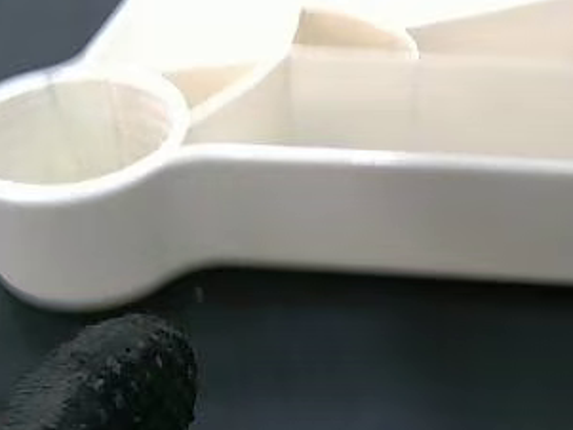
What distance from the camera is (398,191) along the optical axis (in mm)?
162

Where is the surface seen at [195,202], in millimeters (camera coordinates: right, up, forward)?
(-19, 3, 173)

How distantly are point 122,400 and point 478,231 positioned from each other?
106 millimetres

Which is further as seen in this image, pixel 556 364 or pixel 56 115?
pixel 56 115

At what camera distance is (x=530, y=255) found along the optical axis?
16.7cm

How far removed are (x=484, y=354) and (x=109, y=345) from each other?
0.326ft

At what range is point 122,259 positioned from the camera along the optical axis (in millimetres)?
176

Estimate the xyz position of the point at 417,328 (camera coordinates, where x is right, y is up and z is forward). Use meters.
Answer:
(0.029, -0.025, 0.168)

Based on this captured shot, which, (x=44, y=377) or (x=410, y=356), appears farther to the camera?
(x=410, y=356)

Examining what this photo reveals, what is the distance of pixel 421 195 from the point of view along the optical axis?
6.36 inches

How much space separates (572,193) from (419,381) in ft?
0.166

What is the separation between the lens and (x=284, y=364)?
16.2 cm

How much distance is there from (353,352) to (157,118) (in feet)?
0.232

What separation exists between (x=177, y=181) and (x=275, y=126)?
3.6 cm

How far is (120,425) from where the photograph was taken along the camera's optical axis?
0.254 feet

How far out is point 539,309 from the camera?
0.557 feet

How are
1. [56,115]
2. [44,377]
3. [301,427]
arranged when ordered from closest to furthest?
[44,377], [301,427], [56,115]

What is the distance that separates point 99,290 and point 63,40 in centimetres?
13.2

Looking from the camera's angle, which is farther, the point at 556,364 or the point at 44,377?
the point at 556,364

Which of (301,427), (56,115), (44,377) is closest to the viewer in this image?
(44,377)

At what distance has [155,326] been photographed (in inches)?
3.61

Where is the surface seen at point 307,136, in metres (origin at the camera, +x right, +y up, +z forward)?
(0.006, 0.020, 0.201)

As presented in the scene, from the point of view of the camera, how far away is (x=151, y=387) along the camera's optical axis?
0.085 meters
